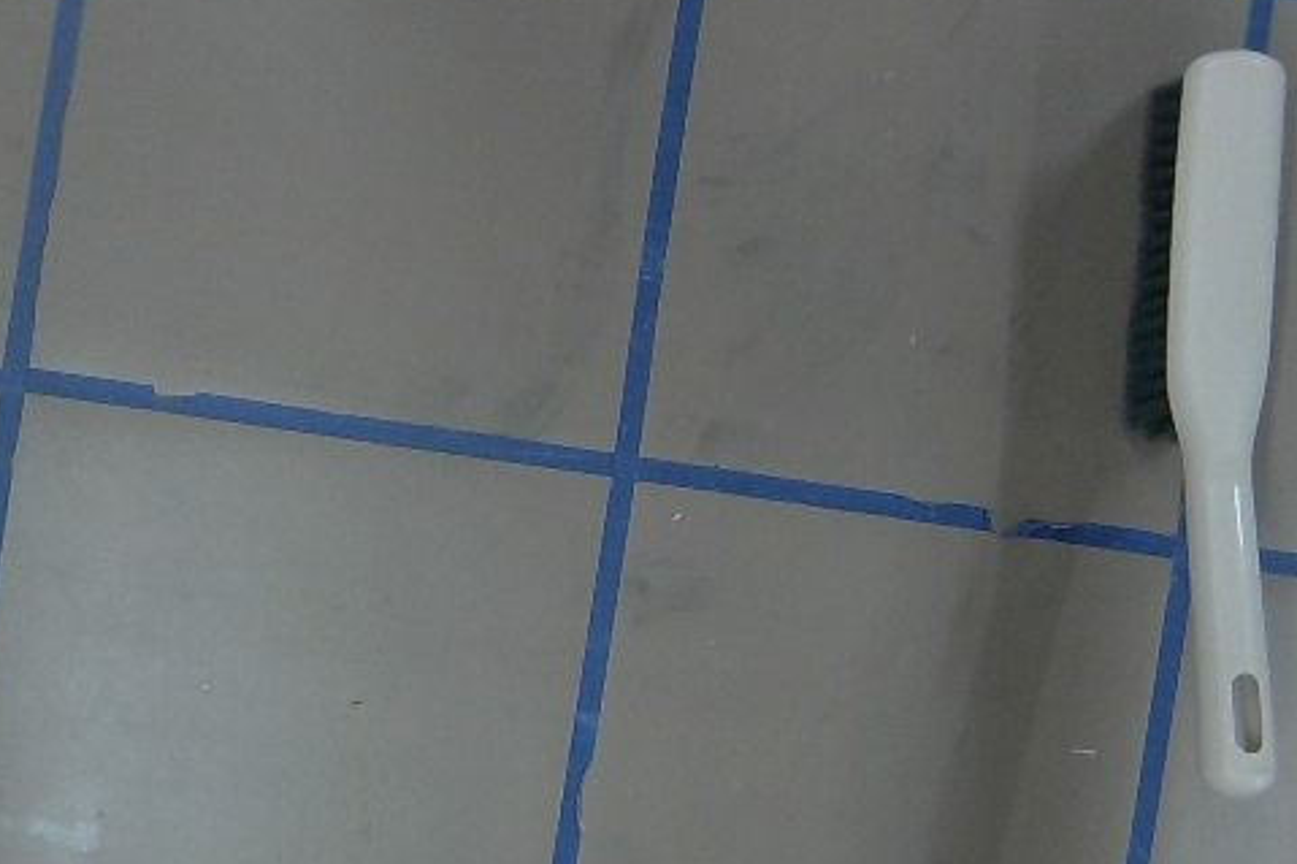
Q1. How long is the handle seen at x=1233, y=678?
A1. 124 millimeters

